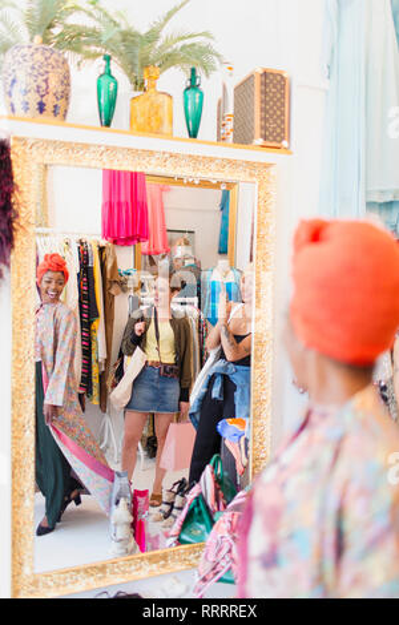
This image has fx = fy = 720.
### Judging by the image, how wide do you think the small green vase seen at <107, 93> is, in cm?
~7.7 cm

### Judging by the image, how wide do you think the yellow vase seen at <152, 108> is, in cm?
~17.3 cm

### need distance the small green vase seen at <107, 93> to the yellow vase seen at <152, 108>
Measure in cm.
~19.6 cm

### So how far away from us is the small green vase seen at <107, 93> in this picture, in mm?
~2961 mm

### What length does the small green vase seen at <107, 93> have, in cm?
~29.1 cm

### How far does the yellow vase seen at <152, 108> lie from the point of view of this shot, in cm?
~301.8 cm

